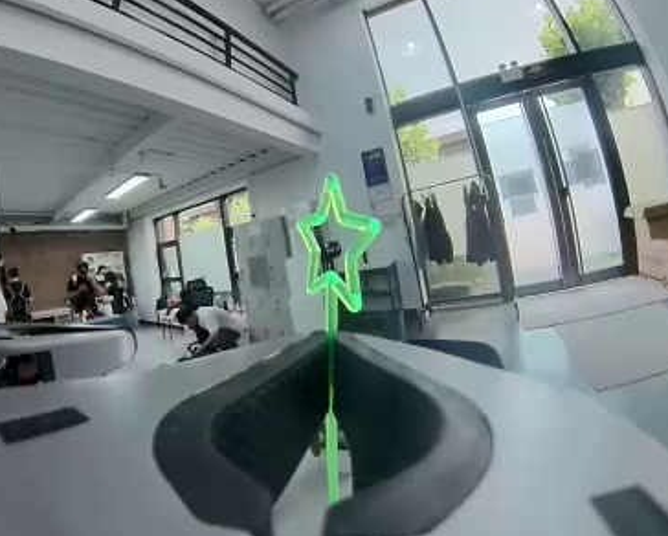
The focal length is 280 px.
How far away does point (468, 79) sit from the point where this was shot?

8.7 ft

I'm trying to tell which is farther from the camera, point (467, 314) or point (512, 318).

point (467, 314)

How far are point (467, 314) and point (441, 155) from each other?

6.2 ft

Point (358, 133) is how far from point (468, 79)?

5.1 ft

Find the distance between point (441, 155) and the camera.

9.9 ft

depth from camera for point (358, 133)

10.3 ft

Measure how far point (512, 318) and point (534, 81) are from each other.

8.9 ft

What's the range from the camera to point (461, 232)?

9.7 ft

